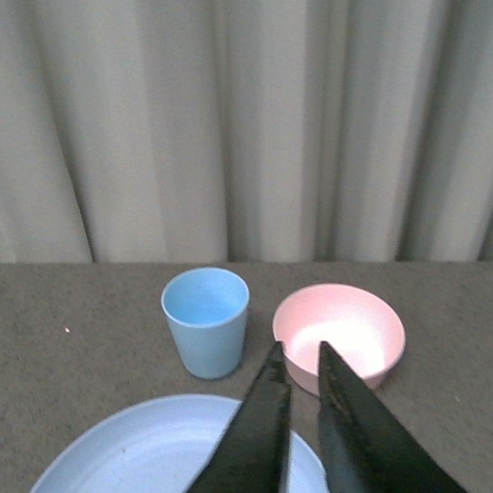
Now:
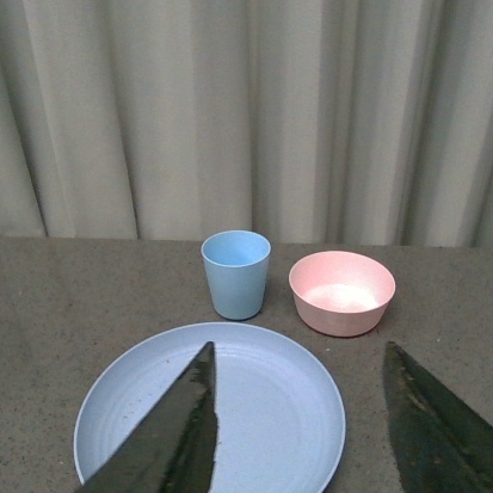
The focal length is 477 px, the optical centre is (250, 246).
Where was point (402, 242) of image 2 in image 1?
[404, 254]
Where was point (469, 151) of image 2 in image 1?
[488, 152]
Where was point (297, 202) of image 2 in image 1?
[281, 215]
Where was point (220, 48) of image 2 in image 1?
[176, 33]
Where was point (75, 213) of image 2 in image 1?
[12, 237]
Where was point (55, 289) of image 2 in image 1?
out of view
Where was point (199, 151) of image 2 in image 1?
[158, 162]
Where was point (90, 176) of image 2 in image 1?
[24, 195]
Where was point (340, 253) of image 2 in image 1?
[335, 286]
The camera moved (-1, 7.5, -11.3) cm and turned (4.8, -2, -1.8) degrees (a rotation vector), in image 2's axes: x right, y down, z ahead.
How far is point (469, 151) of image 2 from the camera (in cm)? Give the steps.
Same point in image 1: (488, 152)
Lens distortion: small
Without the rotation = (488, 152) rotated by (-4.8, 2, 1.8) degrees = (508, 199)
Shift in y = 199 - 151 = 48 px
Pixels from centre = 199 - 246 = -47 px
Depth = (focal length · move down - pixels from centre · move ahead) / shift = (477 · 7.5 - (-47) · (-11.3)) / 48 = (3577.5 - 531.1) / 48 = 3046.4 / 48 = 63.5 cm
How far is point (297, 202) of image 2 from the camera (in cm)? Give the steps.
Same point in image 1: (281, 215)
Lens distortion: small
Without the rotation = (281, 215) rotated by (-4.8, 2, 1.8) degrees = (298, 256)
Shift in y = 256 - 202 = 54 px
Pixels from centre = 256 - 246 = 10 px
Depth = (focal length · move down - pixels from centre · move ahead) / shift = (477 · 7.5 - 10 · (-11.3)) / 54 = (3577.5 - (-113)) / 54 = 3690.5 / 54 = 68.3 cm
